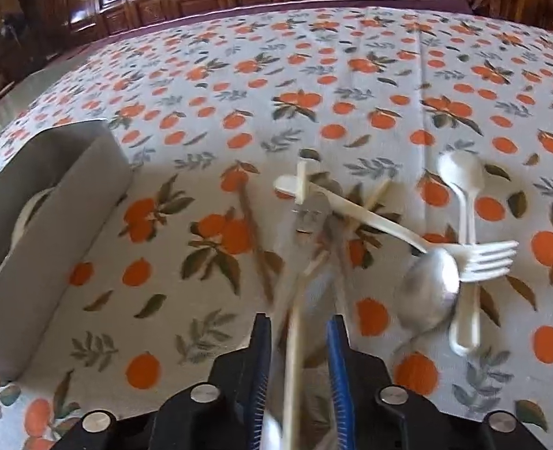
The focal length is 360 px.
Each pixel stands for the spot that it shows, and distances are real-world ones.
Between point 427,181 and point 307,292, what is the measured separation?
0.368 ft

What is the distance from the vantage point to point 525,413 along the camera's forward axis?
0.114m

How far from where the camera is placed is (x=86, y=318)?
19.6 centimetres

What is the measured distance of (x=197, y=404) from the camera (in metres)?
0.073

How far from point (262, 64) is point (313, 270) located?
1.007 feet

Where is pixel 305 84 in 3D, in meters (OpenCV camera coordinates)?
(0.028, -0.143, 0.341)

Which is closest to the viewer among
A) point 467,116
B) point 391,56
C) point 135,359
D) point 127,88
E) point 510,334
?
point 510,334

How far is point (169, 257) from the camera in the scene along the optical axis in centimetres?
21.7

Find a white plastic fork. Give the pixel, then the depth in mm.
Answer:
(485, 259), 152 mm

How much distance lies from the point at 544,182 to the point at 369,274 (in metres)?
0.154

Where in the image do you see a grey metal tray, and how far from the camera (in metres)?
(29, 265), 0.183 metres

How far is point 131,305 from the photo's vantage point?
0.197 m

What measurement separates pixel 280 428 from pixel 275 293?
71 millimetres

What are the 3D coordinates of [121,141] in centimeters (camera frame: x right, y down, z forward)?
(-16.1, -8.7, 33.7)

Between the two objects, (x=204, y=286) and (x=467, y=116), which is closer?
(x=204, y=286)

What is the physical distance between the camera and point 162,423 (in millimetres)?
66

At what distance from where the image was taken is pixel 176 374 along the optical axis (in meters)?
0.163

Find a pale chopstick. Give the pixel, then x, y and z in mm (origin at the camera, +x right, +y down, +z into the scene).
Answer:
(292, 369), at (6, 64, 148)

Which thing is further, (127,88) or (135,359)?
(127,88)

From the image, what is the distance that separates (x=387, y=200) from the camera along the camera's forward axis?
0.706 ft
